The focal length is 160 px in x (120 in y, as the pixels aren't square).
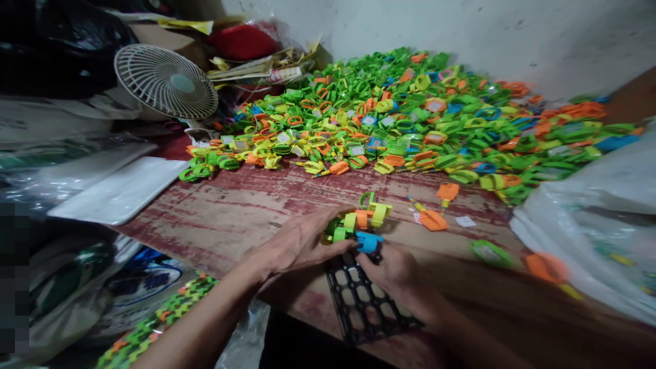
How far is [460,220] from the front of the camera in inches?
14.06

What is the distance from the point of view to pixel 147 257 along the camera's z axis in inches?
22.43

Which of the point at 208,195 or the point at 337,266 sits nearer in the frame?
the point at 337,266

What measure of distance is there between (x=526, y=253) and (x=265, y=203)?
21.82 inches

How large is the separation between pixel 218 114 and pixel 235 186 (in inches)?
22.93

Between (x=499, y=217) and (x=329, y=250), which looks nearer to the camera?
(x=329, y=250)

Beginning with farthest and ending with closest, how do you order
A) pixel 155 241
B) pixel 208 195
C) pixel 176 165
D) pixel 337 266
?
pixel 176 165, pixel 208 195, pixel 155 241, pixel 337 266

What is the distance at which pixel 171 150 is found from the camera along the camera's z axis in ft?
1.926

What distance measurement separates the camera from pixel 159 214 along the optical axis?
0.394 meters

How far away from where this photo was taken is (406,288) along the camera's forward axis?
0.677 feet

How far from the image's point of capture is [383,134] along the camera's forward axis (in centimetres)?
53.0

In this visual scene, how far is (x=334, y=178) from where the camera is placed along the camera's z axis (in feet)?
1.508

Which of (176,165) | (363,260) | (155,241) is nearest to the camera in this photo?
(363,260)

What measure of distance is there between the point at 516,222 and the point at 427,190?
17.7cm

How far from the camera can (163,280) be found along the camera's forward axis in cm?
58.0

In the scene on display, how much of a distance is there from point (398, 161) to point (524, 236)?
12.65 inches

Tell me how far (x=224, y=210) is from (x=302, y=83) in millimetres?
761

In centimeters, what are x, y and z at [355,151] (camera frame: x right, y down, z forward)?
(9.8, -13.0, 47.4)

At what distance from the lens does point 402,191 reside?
0.423 m

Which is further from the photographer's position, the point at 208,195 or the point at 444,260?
the point at 208,195

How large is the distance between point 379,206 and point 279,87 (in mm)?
873

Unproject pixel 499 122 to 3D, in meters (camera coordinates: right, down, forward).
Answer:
(0.513, -0.241, 0.465)

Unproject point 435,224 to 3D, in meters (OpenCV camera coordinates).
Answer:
(0.228, 0.106, 0.324)
